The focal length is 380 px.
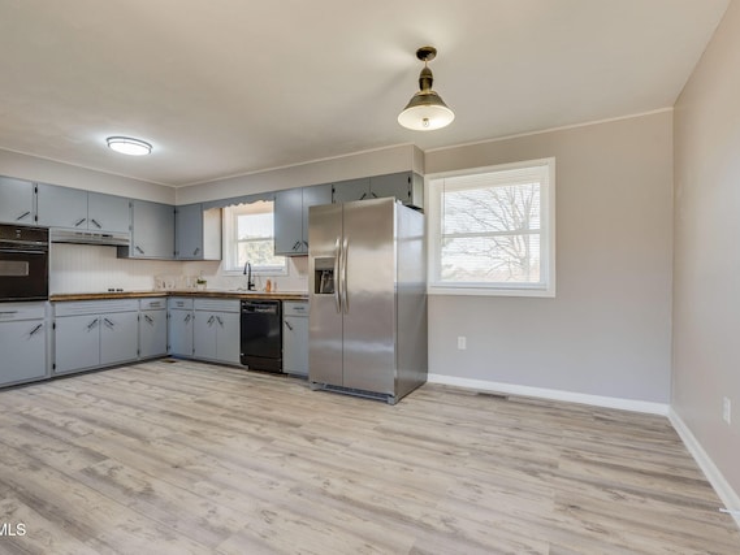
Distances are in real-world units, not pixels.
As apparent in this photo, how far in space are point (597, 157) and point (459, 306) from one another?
1.80 metres

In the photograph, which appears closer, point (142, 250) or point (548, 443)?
point (548, 443)

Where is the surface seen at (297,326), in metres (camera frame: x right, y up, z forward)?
(-0.81, -0.55, 4.28)

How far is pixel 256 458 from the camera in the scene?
7.99 feet

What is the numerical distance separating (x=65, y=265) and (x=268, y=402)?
10.9 feet

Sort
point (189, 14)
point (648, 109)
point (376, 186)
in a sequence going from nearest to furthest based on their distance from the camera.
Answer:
point (189, 14) < point (648, 109) < point (376, 186)

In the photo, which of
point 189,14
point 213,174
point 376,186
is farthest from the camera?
point 213,174

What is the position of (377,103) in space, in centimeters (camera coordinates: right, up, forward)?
(6, 136, 299)

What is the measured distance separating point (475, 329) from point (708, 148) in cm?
224

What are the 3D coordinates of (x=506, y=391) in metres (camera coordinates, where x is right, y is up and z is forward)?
(1.31, -1.10, 3.68)

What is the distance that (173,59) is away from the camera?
7.86 ft

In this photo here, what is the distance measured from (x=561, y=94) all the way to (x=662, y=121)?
957mm

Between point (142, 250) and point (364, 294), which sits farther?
point (142, 250)

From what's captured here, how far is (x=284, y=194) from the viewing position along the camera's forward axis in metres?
4.67

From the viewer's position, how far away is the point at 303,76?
2.61 metres

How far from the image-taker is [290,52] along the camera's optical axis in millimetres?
2341

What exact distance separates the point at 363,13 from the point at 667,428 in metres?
3.45

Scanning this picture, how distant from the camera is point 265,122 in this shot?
3389 mm

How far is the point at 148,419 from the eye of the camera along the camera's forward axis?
3083 millimetres

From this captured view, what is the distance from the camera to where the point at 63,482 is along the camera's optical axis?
7.04ft

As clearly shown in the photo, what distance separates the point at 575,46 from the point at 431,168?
6.22ft

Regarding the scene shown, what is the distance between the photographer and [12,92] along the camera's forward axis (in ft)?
9.24

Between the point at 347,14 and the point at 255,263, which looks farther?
the point at 255,263
